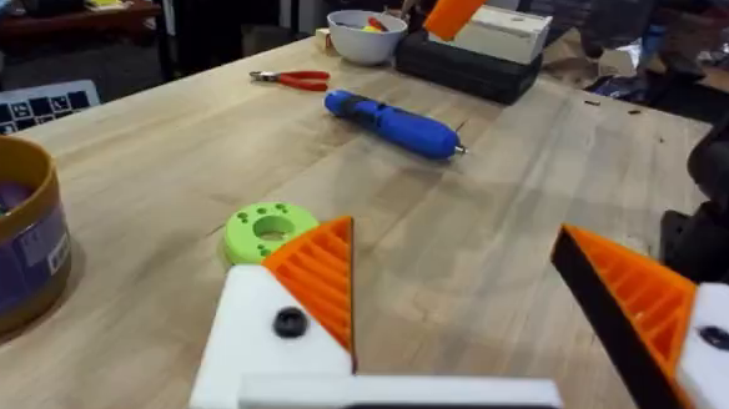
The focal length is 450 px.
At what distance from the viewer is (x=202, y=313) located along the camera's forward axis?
0.350 metres

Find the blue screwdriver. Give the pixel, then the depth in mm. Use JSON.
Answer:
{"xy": [395, 121], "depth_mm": 600}

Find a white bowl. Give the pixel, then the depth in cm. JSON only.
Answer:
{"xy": [365, 34], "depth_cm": 82.2}

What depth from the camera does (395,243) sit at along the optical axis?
1.469 ft

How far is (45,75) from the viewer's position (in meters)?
3.017

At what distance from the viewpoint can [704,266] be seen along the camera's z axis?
1.371 ft

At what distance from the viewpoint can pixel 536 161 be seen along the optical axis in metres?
0.624

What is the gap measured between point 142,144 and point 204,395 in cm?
52.0

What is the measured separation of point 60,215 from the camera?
1.070ft

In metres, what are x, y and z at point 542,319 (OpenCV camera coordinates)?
(0.150, 0.098, 0.387)

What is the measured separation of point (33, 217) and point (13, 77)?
3.472 m

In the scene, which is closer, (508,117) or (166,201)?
(166,201)

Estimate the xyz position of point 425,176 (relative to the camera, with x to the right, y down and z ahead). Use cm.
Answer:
(7.4, -3.4, 56.1)

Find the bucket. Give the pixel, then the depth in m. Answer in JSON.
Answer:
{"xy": [1, 236], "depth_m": 0.273}

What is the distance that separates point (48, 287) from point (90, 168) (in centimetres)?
21.5

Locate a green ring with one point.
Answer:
[270,231]

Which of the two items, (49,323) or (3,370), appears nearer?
(3,370)

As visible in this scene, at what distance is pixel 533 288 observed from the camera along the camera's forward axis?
417mm

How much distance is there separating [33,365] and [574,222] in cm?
51.3

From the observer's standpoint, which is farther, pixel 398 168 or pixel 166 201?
pixel 398 168

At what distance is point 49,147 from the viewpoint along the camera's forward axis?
523mm
